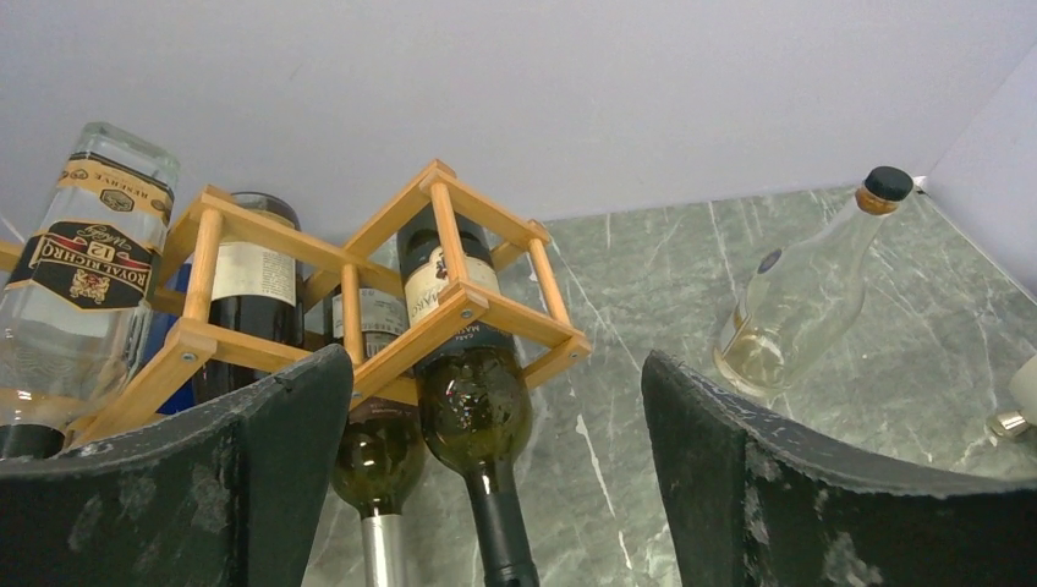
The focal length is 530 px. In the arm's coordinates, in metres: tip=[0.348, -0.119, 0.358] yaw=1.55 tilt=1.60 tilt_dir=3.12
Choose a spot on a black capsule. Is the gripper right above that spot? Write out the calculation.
Black capsule: at (499, 526)
Where the gripper would land: (486, 552)
Offset right in the image ≈ 0.007 m
Offset up in the image ≈ 0.013 m
Image right, in the arm's axes = (cos(yaw), sin(yaw)) = (cos(1.55), sin(1.55)) = (0.021, 1.000)
Image up, in the arm's axes = (-sin(yaw), cos(yaw)) = (-1.000, 0.021)
Move = offset right × image right + offset up × image up = 0.007 × (0.021, 1.000) + 0.013 × (-1.000, 0.021) = (-0.013, 0.007) m
Target = tip + move = (0.348, -0.119) + (-0.013, 0.007) = (0.335, -0.112) m
Distance to move = √((-0.013)² + 0.007²) = 0.015 m
Lined up (within 0.02 m)? 0.015 < 0.02, so yes
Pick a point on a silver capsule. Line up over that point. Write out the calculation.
Silver capsule: at (384, 549)
Where the gripper would land: (486, 552)
Offset right in the image ≈ -0.068 m
Offset up in the image ≈ 0.018 m
Image right, in the arm's axes = (cos(yaw), sin(yaw)) = (cos(1.55), sin(1.55)) = (0.021, 1.000)
Image up, in the arm's axes = (-sin(yaw), cos(yaw)) = (-1.000, 0.021)
Move = offset right × image right + offset up × image up = -0.068 × (0.021, 1.000) + 0.018 × (-1.000, 0.021) = (-0.019, -0.068) m
Target = tip + move = (0.348, -0.119) + (-0.019, -0.068) = (0.329, -0.187) m
Distance to move = √((-0.019)² + (-0.068)²) = 0.071 m
Lined up already (within 0.02 m)? 0.071 ≥ 0.02, so no
